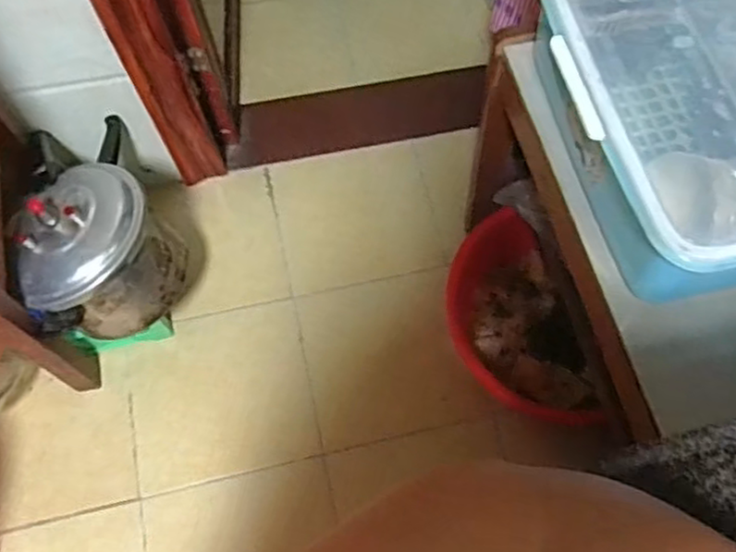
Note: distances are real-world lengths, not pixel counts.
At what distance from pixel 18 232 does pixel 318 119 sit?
2.125 ft

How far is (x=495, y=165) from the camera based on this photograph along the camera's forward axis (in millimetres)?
1064

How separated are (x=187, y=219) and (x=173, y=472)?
0.483m

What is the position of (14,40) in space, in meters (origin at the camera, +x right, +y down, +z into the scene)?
(-0.504, -0.336, 1.055)

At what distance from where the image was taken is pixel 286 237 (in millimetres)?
1312

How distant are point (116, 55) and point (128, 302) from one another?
375 mm

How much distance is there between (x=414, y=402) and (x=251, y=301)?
0.356 meters

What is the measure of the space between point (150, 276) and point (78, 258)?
10.2cm

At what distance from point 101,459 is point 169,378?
0.550 ft

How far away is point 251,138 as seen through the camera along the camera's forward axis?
1.421 meters

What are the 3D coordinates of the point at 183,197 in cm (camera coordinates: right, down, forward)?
(-35.2, -14.8, 136.3)

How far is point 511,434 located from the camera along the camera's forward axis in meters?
1.128

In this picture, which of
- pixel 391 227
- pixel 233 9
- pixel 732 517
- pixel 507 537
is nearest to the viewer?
pixel 507 537

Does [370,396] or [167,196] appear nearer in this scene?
[370,396]

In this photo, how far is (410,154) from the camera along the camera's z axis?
1.357 meters

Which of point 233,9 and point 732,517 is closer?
point 732,517

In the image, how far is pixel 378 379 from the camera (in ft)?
3.922

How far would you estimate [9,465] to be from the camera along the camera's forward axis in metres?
1.138

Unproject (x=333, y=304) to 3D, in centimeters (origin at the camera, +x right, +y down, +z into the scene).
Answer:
(-6.0, 5.7, 125.3)

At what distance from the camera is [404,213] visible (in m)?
1.317

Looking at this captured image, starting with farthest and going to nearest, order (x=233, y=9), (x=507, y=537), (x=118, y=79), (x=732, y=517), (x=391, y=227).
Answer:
(x=233, y=9)
(x=391, y=227)
(x=118, y=79)
(x=732, y=517)
(x=507, y=537)

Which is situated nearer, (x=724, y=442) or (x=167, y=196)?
(x=724, y=442)

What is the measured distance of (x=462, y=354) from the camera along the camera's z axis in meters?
1.128
